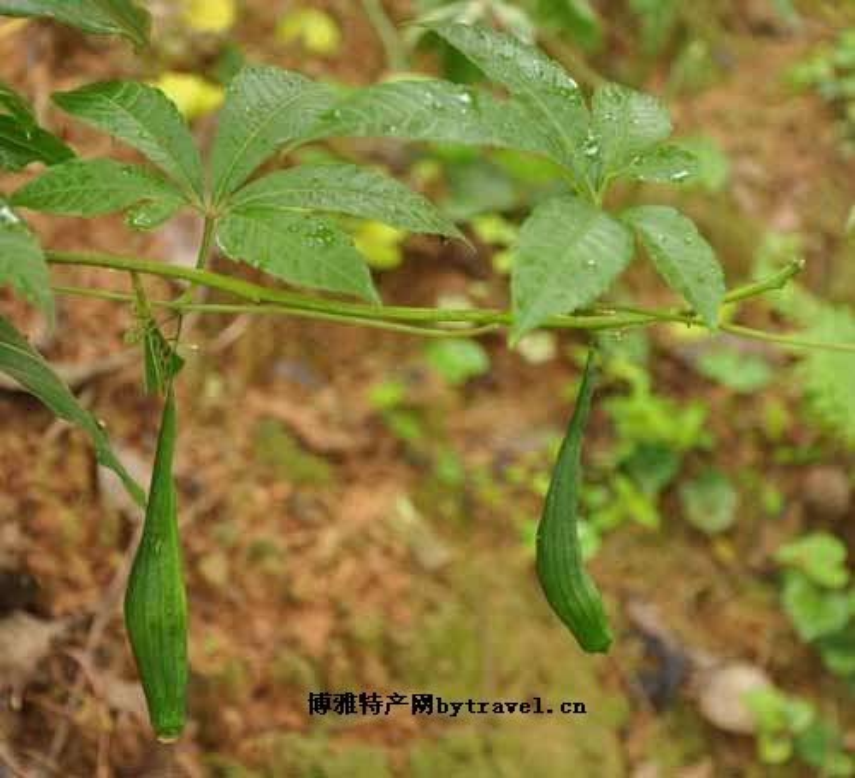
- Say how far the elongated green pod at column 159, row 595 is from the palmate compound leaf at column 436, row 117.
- 15.9 centimeters
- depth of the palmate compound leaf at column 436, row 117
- 39.5 centimeters
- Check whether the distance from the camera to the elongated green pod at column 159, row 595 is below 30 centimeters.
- No
